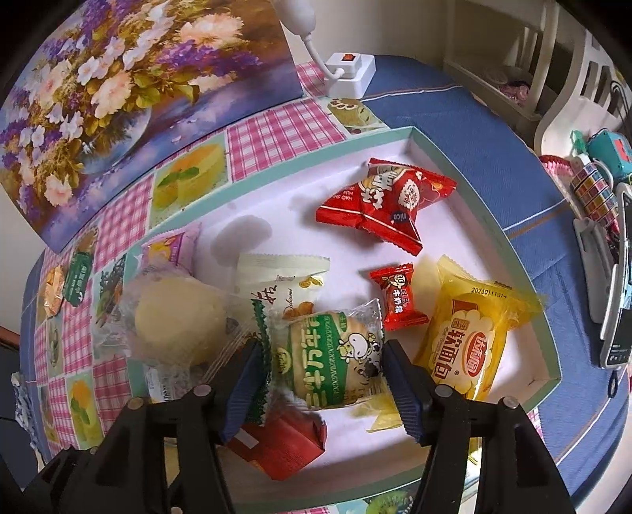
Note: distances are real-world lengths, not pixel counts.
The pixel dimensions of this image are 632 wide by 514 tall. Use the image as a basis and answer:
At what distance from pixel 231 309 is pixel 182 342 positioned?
0.034 meters

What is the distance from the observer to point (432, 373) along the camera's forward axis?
9.9cm

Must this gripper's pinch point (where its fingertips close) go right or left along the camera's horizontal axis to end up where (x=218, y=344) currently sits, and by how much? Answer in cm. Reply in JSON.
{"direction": "left", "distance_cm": 5.6}

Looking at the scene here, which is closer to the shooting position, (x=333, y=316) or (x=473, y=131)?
(x=333, y=316)

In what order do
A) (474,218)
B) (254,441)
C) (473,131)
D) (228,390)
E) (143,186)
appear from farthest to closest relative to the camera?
(143,186) → (473,131) → (474,218) → (254,441) → (228,390)

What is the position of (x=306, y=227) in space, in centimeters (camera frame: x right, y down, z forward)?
(-1.0, -4.0, 18.5)

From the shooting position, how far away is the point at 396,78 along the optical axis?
258 millimetres

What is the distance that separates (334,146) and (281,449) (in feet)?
0.708

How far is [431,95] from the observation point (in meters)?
0.232

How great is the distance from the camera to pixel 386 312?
0.463 feet

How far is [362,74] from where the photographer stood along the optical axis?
8.83 inches

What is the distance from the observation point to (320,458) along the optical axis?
0.127 m

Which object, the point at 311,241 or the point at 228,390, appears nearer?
the point at 228,390

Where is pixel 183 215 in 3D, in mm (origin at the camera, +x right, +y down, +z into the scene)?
(-120, -55, 183)

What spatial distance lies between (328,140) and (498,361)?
0.235 meters

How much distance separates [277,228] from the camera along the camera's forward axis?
0.189 meters

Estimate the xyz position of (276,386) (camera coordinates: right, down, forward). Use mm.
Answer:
(-21, 51, 106)

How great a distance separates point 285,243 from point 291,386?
0.366 ft

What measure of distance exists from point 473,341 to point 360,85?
0.306 meters

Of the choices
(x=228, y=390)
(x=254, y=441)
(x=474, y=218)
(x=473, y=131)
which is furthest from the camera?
(x=473, y=131)

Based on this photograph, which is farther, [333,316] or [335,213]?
[335,213]

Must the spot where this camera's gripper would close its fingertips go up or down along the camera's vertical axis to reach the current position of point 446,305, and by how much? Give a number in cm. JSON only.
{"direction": "up", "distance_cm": 2.2}

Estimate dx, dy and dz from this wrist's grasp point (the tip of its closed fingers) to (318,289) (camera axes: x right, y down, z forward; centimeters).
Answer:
(-0.2, -3.0, 2.2)

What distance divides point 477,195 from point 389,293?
99 mm

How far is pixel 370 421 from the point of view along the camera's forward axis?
13.1 centimetres

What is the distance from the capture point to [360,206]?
0.477 ft

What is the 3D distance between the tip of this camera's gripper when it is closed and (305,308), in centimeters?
2.5
